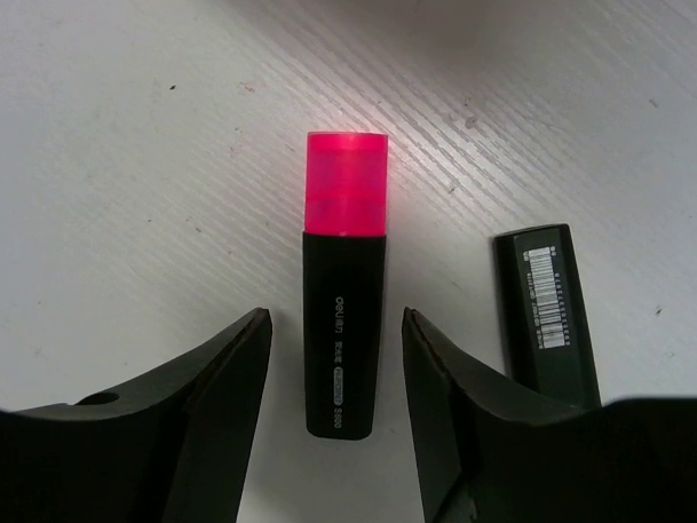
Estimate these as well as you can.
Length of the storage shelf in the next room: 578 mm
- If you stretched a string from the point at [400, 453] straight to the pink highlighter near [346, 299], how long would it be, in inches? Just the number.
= 2.6
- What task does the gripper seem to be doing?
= It seems to be lining up to pick up the highlighter between its fingers.
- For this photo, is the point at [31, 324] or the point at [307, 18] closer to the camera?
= point at [307, 18]
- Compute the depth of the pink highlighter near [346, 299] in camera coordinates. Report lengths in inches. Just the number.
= 5.7
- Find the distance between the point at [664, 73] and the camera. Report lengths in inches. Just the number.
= 5.5
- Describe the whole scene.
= A highlighter with a pink cap and a black body lies on a pale, scuffed surface between two dark gripper fingers. To the right is a black object with a white barcode printed on it, partly hidden by the right finger.
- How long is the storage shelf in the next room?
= 578 mm
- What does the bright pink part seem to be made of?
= It seems to be made of translucent plastic.
